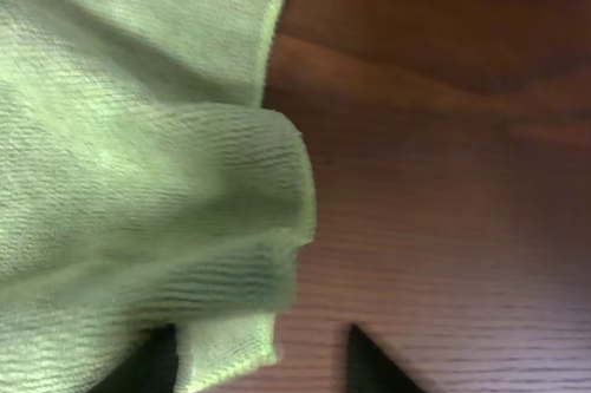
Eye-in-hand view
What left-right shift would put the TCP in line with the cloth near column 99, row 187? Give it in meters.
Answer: 0.055 to the left
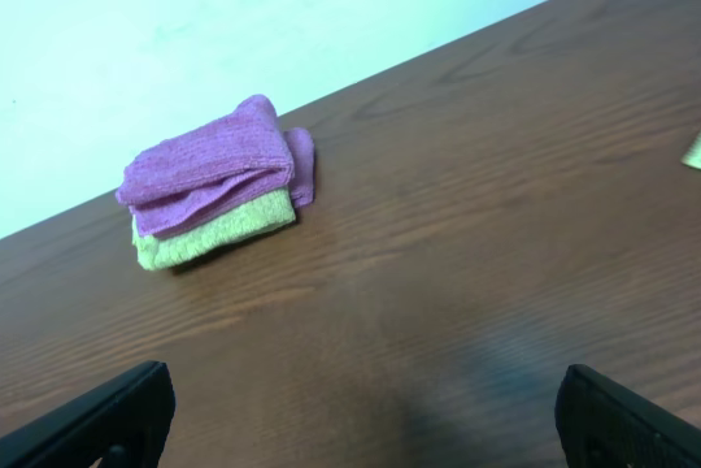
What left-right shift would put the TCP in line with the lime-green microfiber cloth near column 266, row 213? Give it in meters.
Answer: 0.084 to the left
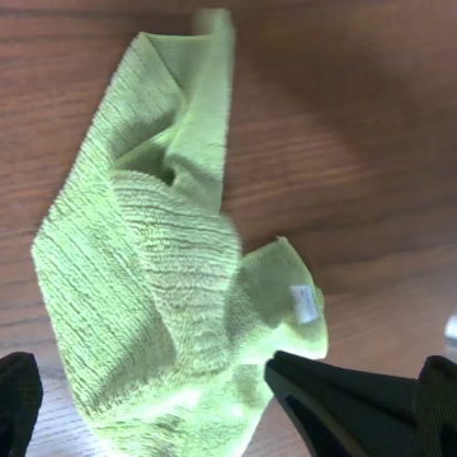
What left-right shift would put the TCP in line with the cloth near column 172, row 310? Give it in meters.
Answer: 0.026 to the left
